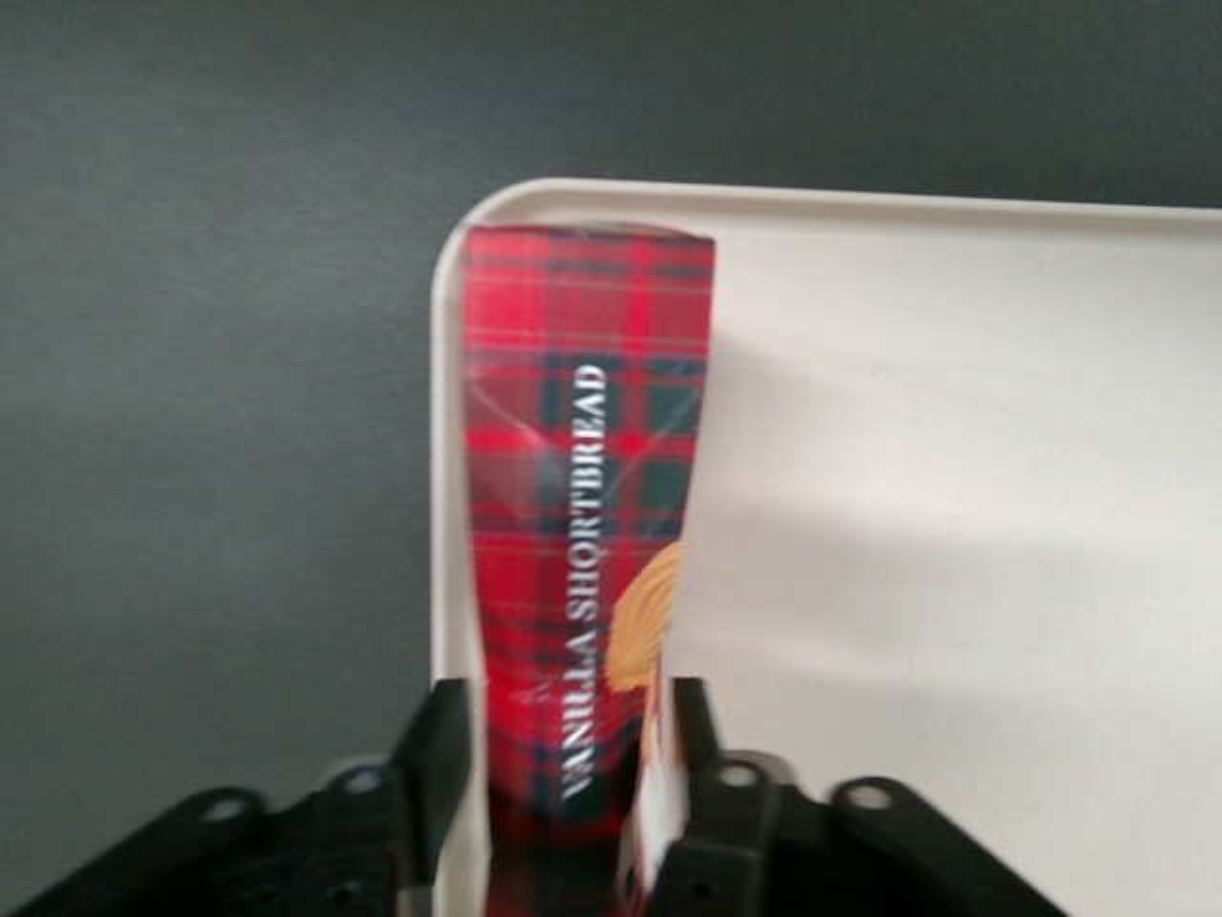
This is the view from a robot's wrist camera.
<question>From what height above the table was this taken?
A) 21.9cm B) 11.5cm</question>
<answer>A) 21.9cm</answer>
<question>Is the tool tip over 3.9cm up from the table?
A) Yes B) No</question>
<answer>A) Yes</answer>
